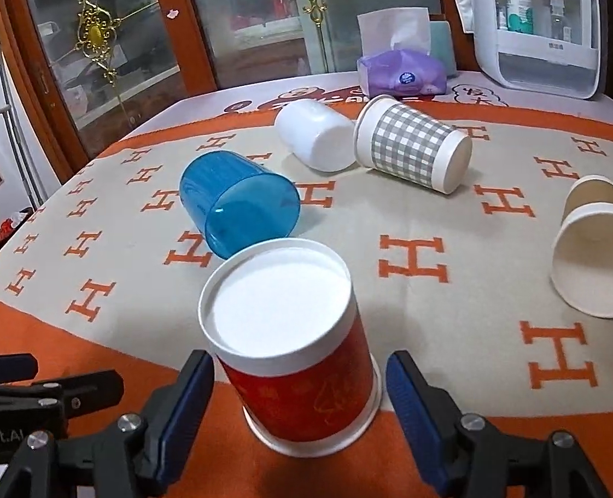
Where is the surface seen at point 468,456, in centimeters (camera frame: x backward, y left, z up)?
(-6.4, -4.1, -5.1)

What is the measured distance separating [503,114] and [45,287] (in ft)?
1.970

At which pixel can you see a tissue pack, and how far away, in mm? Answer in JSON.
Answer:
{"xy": [403, 75], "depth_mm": 456}

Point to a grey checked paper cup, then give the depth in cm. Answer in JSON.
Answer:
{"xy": [414, 149], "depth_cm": 23.9}

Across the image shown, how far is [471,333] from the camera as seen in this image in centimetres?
16.0

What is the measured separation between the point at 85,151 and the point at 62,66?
37.2 centimetres

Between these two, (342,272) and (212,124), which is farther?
(212,124)

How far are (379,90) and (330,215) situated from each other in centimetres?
31.7

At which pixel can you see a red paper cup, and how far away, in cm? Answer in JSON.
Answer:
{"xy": [304, 373], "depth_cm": 9.6}

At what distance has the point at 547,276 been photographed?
0.175 metres

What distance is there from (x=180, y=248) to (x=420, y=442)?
24.1 cm

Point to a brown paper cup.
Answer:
(600, 247)

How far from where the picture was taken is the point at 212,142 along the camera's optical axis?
452 mm

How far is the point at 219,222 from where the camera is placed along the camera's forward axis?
209mm

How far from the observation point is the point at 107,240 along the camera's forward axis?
0.306m

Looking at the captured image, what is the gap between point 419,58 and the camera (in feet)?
1.475

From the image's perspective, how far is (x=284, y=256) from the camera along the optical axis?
122 millimetres

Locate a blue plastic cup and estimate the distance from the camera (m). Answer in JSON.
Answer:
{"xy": [239, 204], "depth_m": 0.212}

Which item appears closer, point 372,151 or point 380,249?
point 380,249

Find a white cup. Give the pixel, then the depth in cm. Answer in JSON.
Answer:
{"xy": [315, 138], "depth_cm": 28.2}

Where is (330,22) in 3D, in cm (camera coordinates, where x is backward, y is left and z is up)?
(-65.7, -5.9, 53.7)

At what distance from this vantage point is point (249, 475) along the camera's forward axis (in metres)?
0.124

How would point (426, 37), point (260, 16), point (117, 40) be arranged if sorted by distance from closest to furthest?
point (426, 37) < point (260, 16) < point (117, 40)
